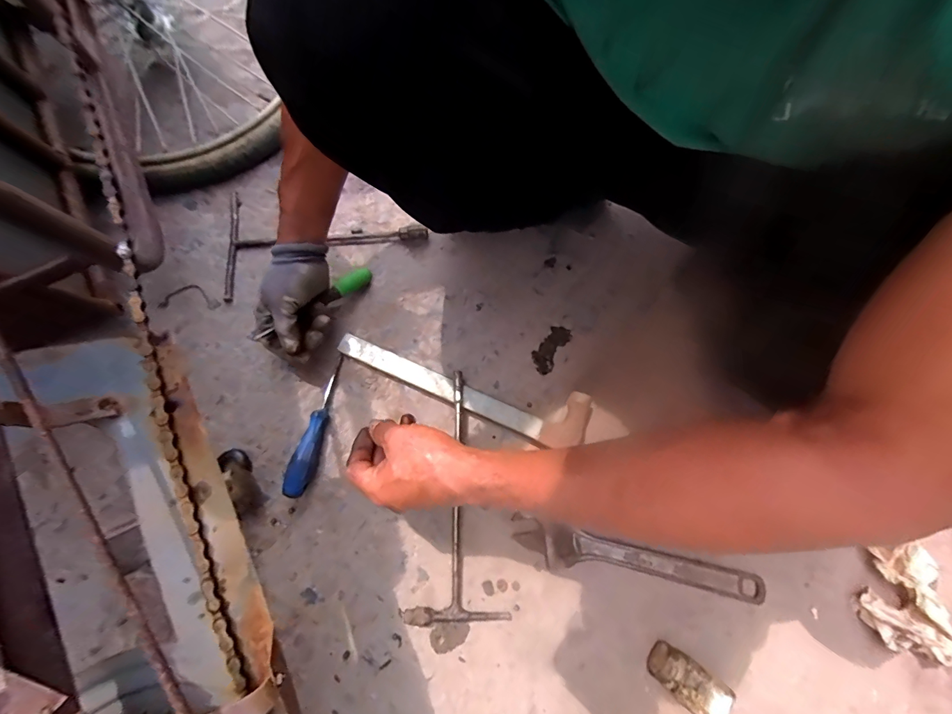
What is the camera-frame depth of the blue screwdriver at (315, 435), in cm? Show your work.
Opposite edges: (343, 357), (282, 494)
Real span across the line of sight ≈ 18.6 cm
Span in pixels = sqrt((343 - 282)^2 + (494 - 357)^2) = 150 px
Focal length ≈ 400 px
Depth = focal length * real span / span in pixels = 400 * 18.6 / 150 = 49.6 cm
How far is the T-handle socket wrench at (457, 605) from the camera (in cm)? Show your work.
Opposite edges: (455, 371), (506, 620)
Real span across the line of sight ≈ 30.1 cm
Span in pixels = sqrt((506 - 455)^2 + (620 - 371)^2) = 254 px
Depth = focal length * real span / span in pixels = 400 * 30.1 / 254 = 47.4 cm
